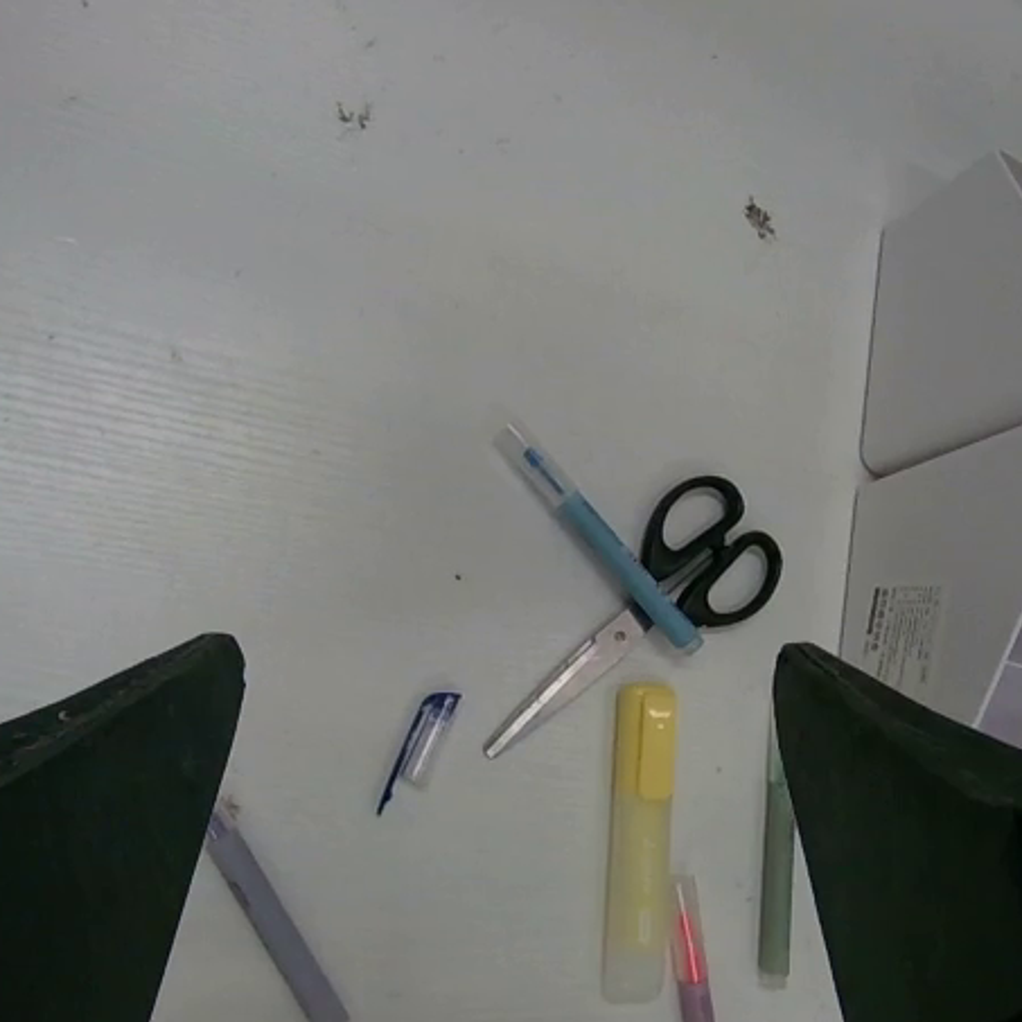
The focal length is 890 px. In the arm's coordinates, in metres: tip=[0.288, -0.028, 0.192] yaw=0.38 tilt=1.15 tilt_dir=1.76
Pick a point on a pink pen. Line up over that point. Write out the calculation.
Pink pen: pixel (695, 1005)
Where the gripper would land: (316, 707)
Offset right in the image ≈ 0.151 m
Offset up in the image ≈ -0.111 m
Image right, in the arm's axes = (cos(yaw), sin(yaw)) = (cos(0.38), sin(0.38)) = (0.929, 0.371)
Image up, in the arm's axes = (-sin(yaw), cos(yaw)) = (-0.371, 0.929)
Move = offset right × image right + offset up × image up = 0.151 × (0.929, 0.371) + (-0.111) × (-0.371, 0.929) = (0.181, -0.047) m
New position = tip + move = (0.288, -0.028) + (0.181, -0.047) = (0.469, -0.075) m
Length of the move = √(0.181² + (-0.047)²) = 0.187 m
Lined up to begin with (within 0.02 m)? 0.187 ≥ 0.02, so no
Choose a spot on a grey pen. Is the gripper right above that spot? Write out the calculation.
Grey pen: pixel (285, 946)
Where the gripper would land: (316, 707)
Offset right in the image ≈ -0.006 m
Offset up in the image ≈ -0.079 m
Image right, in the arm's axes = (cos(yaw), sin(yaw)) = (cos(0.38), sin(0.38)) = (0.929, 0.371)
Image up, in the arm's axes = (-sin(yaw), cos(yaw)) = (-0.371, 0.929)
Move = offset right × image right + offset up × image up = -0.006 × (0.929, 0.371) + (-0.079) × (-0.371, 0.929) = (0.024, -0.076) m
New position = tip + move = (0.288, -0.028) + (0.024, -0.076) = (0.312, -0.104) m
Length of the move = √(0.024² + (-0.076)²) = 0.080 m
Lined up (within 0.02 m)? 0.080 ≥ 0.02, so no
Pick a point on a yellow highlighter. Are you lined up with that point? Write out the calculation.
Yellow highlighter: pixel (637, 912)
Where the gripper would land: (316, 707)
Offset right in the image ≈ 0.123 m
Offset up in the image ≈ -0.074 m
Image right, in the arm's axes = (cos(yaw), sin(yaw)) = (cos(0.38), sin(0.38)) = (0.929, 0.371)
Image up, in the arm's axes = (-sin(yaw), cos(yaw)) = (-0.371, 0.929)
Move = offset right × image right + offset up × image up = 0.123 × (0.929, 0.371) + (-0.074) × (-0.371, 0.929) = (0.142, -0.023) m
New position = tip + move = (0.288, -0.028) + (0.142, -0.023) = (0.430, -0.051) m
Length of the move = √(0.142² + (-0.023)²) = 0.144 m
Lined up (within 0.02 m)? 0.144 ≥ 0.02, so no
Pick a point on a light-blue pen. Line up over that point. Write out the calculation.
Light-blue pen: pixel (522, 450)
Where the gripper would land: (316, 707)
Offset right in the image ≈ 0.075 m
Offset up in the image ≈ 0.105 m
Image right, in the arm's axes = (cos(yaw), sin(yaw)) = (cos(0.38), sin(0.38)) = (0.929, 0.371)
Image up, in the arm's axes = (-sin(yaw), cos(yaw)) = (-0.371, 0.929)
Move = offset right × image right + offset up × image up = 0.075 × (0.929, 0.371) + 0.105 × (-0.371, 0.929) = (0.031, 0.125) m
New position = tip + move = (0.288, -0.028) + (0.031, 0.125) = (0.319, 0.097) m
Length of the move = √(0.031² + 0.125²) = 0.129 m
Lined up to begin with (within 0.02 m)? 0.129 ≥ 0.02, so no
